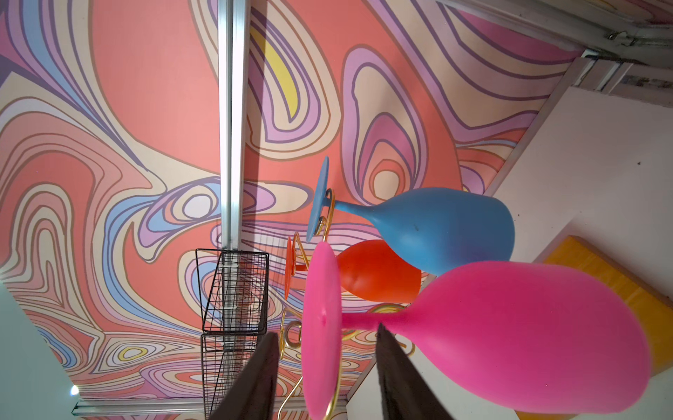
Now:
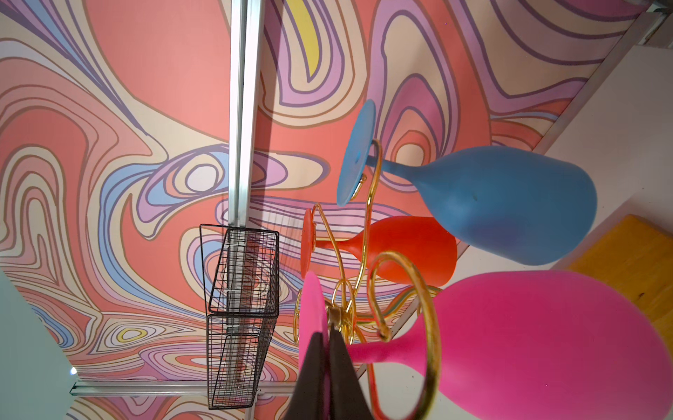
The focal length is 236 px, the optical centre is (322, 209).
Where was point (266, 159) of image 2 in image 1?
[256, 188]
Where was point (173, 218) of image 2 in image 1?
[171, 242]
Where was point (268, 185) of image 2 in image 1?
[258, 210]
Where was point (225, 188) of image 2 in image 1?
[218, 214]
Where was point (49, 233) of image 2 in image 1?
[57, 259]
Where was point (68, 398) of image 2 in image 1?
[71, 417]
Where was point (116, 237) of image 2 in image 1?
[119, 261]
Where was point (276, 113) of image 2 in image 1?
[262, 149]
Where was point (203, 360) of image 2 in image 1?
[201, 377]
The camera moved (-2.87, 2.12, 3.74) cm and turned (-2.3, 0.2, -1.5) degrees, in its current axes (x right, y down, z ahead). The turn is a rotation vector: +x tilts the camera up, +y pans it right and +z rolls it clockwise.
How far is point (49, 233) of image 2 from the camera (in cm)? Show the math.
Match in image 1: (57, 259)
Lens distortion: small
Without the rotation = (57, 259) rotated by (2.3, -0.2, 1.5) degrees = (56, 242)
Disparity in y = 242 - 233 = 9 px, too small to triangulate
Depth by eye: about 45.9 cm
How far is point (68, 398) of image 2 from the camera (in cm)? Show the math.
Match in image 1: (71, 417)
Lens distortion: small, but non-square pixels can throw off triangulation
Depth by eye: about 75.9 cm
